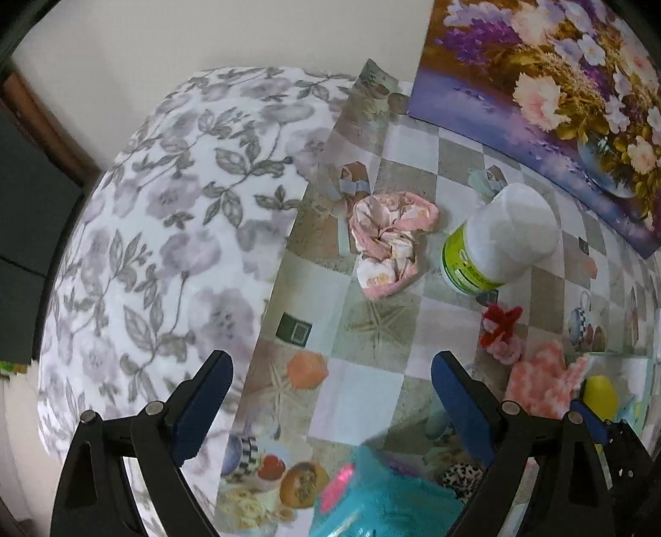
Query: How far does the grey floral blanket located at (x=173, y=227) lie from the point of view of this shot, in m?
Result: 0.23
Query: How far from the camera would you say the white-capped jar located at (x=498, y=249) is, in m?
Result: 0.13
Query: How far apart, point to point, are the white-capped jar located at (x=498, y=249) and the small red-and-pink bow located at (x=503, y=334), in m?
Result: 0.09
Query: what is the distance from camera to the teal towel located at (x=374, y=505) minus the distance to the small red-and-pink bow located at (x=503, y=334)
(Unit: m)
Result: -0.09
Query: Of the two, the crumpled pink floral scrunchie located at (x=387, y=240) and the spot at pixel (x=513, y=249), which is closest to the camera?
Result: spot at pixel (x=513, y=249)
